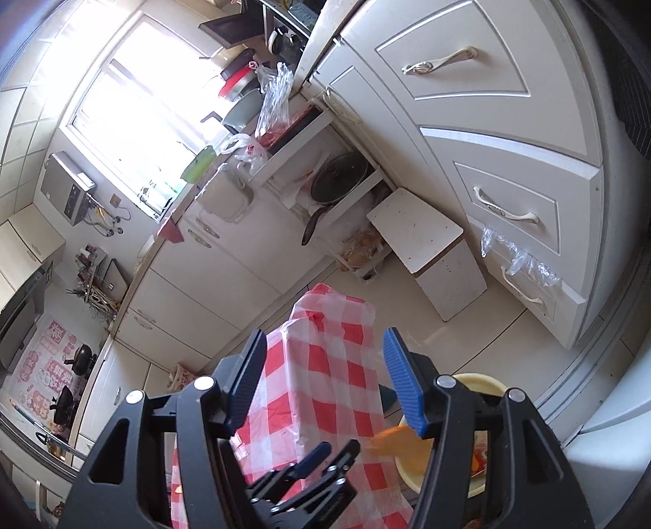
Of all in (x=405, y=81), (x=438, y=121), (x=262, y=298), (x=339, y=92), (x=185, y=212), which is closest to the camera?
(x=405, y=81)

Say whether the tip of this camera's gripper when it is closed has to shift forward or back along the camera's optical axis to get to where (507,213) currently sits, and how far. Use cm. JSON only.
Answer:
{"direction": "forward", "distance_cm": 14.2}

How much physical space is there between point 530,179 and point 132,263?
220.5 centimetres

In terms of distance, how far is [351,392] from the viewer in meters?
0.453

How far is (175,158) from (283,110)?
1086 millimetres

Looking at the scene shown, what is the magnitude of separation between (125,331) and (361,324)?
1.569 meters

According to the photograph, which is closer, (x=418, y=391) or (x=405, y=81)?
(x=418, y=391)

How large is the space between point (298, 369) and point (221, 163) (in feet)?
2.835

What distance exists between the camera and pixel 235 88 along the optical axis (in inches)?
36.20

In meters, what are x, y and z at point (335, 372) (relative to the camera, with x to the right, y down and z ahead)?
(0.021, 0.191, 0.457)

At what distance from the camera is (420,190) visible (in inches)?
25.98

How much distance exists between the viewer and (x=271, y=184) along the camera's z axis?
941 millimetres

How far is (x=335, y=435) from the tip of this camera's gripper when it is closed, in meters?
0.314

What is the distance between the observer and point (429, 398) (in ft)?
0.231

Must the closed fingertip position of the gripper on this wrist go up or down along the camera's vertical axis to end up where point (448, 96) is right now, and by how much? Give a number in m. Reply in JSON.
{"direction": "up", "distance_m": 0.251}

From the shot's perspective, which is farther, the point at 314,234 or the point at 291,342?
the point at 314,234

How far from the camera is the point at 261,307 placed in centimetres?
134.1

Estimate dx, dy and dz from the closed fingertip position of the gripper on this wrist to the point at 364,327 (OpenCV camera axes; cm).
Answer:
(9.6, 9.6, 47.1)

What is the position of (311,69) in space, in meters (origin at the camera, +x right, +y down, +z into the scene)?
(-0.036, -0.532, 0.496)

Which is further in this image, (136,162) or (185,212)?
(136,162)

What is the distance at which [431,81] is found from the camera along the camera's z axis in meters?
0.219

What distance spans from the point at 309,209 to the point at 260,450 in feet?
2.801

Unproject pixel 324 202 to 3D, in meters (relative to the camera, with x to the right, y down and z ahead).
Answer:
(-0.001, -0.258, 0.898)

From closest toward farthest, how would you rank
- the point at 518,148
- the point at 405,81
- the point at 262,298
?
the point at 518,148, the point at 405,81, the point at 262,298

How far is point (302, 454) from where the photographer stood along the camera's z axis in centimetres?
26.1

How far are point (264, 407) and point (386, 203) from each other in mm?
710

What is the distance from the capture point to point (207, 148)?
953mm
